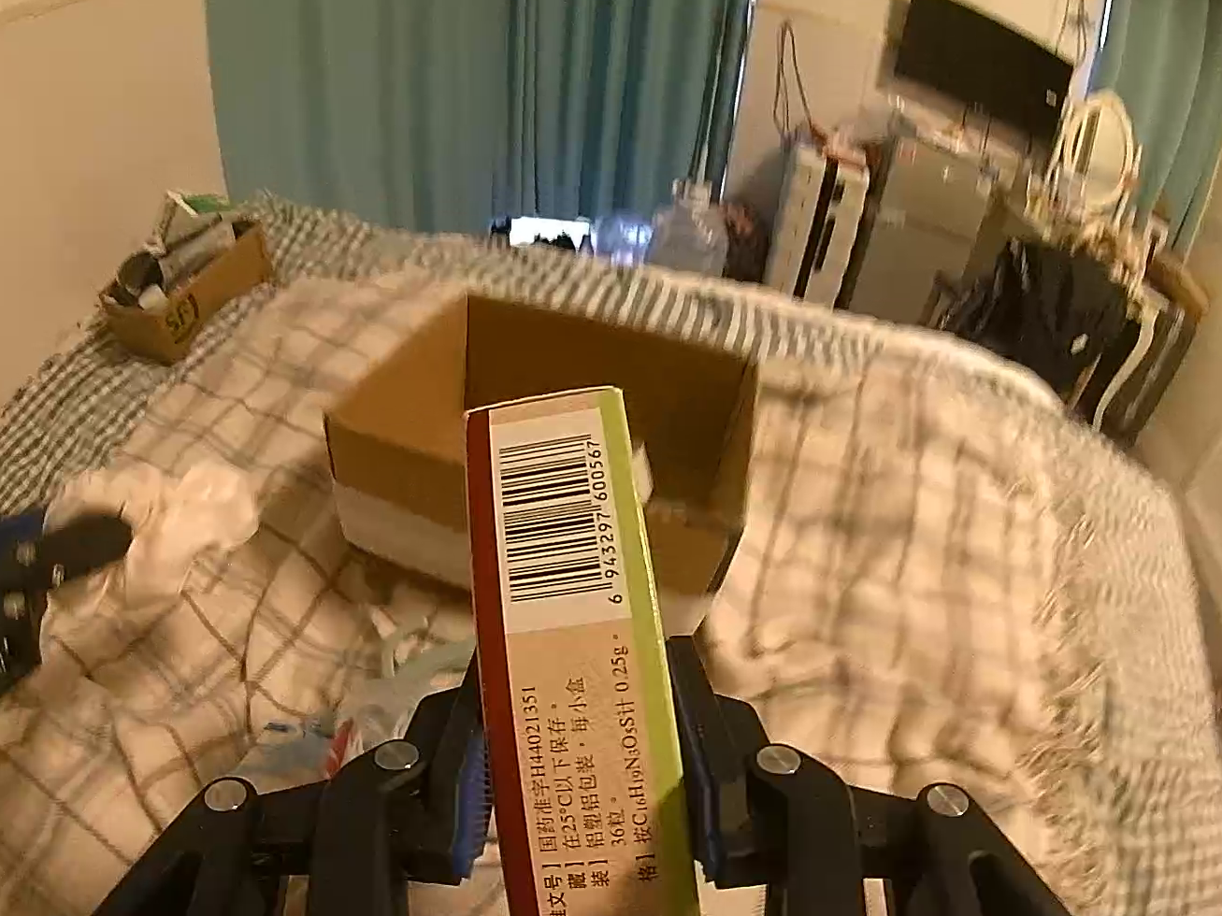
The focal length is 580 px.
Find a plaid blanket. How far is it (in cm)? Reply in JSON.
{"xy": [958, 591], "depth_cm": 35.6}
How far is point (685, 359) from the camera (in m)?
0.395
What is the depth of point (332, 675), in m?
0.305
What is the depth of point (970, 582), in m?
0.359
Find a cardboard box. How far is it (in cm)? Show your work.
Position in the image: (579, 709)
Edge pixels: (483, 698), (669, 674)
Size in the image = sqrt((669 - 483)^2 + (698 - 674)^2) = 188 px
Real size ≈ 2.9 cm
Distance from the camera = focal length * real size / size in the image = 580 * 2.9 / 188 = 8.9 cm
